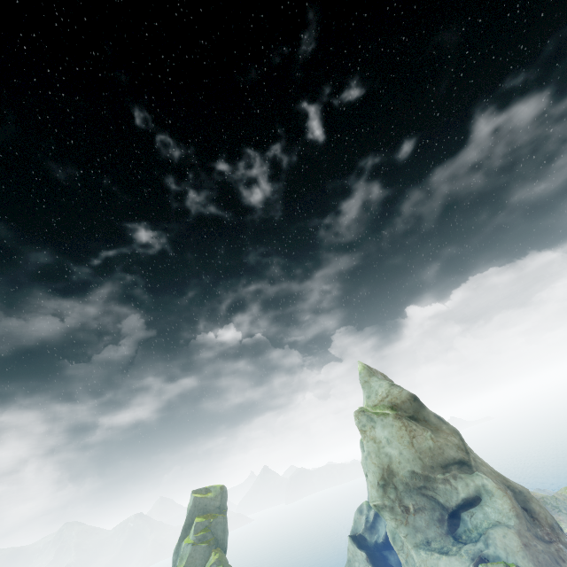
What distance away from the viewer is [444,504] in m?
30.3

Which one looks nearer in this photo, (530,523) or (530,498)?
(530,523)

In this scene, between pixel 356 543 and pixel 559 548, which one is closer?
pixel 559 548

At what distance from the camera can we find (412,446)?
33719 millimetres

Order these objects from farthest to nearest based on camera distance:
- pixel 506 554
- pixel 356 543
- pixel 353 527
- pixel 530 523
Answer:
1. pixel 353 527
2. pixel 356 543
3. pixel 530 523
4. pixel 506 554

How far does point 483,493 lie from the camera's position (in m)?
29.3

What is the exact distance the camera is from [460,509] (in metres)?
29.7

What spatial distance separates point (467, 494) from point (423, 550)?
23.2ft

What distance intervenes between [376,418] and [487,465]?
41.4 ft

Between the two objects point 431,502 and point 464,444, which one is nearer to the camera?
point 431,502

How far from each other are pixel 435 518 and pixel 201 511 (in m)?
40.9

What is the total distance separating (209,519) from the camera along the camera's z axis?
164 ft

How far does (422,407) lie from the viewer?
37469mm

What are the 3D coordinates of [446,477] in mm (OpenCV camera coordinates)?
(17973, 21285, 31172)

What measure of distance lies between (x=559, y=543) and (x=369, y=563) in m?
26.2

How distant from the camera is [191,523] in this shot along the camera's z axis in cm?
5044

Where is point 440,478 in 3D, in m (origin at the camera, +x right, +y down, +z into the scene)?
(17.36, 21.57, 31.30)

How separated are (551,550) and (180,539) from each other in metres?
52.6

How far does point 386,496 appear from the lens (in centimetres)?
3250

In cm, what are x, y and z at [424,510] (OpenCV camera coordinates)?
(1536, 2470, 3081)

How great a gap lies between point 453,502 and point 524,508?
6.61m

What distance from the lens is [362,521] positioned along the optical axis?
153ft

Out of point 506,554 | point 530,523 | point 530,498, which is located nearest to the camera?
point 506,554
